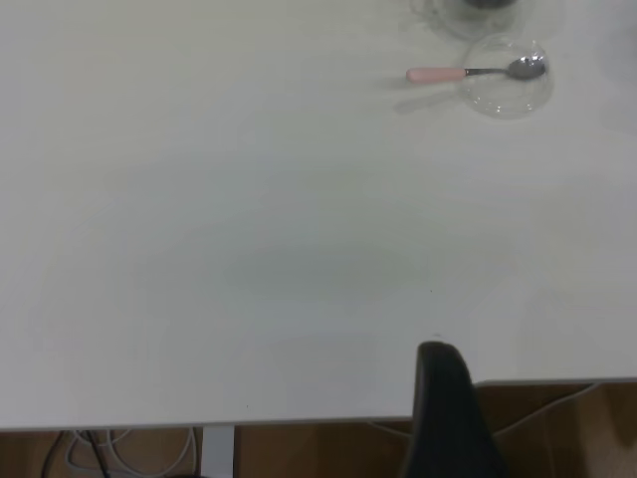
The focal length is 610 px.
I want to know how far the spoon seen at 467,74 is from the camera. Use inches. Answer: 22.5 inches
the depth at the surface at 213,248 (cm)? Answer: 50.5 centimeters
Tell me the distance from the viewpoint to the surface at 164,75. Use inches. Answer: 22.6 inches
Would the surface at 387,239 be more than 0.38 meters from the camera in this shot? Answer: yep
